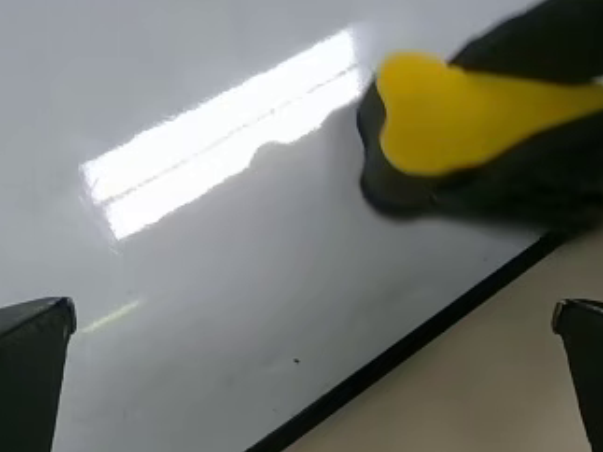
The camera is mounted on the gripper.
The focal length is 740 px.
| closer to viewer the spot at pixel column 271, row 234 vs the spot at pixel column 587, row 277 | The spot at pixel column 271, row 234. |
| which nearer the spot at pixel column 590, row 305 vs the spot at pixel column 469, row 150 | The spot at pixel column 590, row 305. |
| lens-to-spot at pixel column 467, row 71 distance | 188 mm. |
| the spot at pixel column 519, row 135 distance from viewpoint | 179 mm. |
